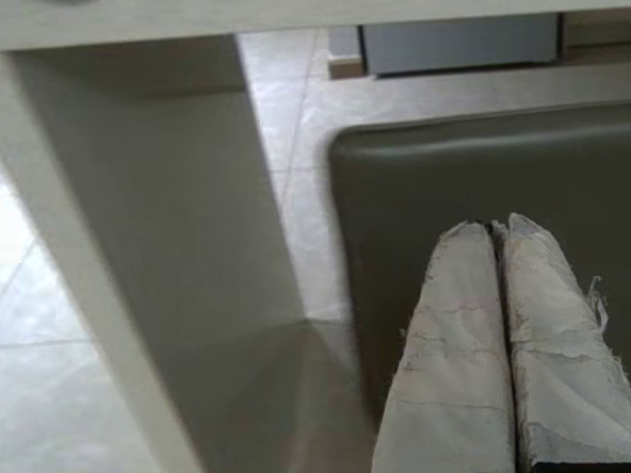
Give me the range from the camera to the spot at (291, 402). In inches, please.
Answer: about 49.0 in
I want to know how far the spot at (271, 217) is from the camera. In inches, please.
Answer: about 47.5 in
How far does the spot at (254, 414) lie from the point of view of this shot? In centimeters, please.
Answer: about 100.9 cm
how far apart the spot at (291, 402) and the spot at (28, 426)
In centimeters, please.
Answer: about 50.1 cm
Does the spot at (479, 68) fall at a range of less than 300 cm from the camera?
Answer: yes
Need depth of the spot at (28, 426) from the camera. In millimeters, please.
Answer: about 1363 mm
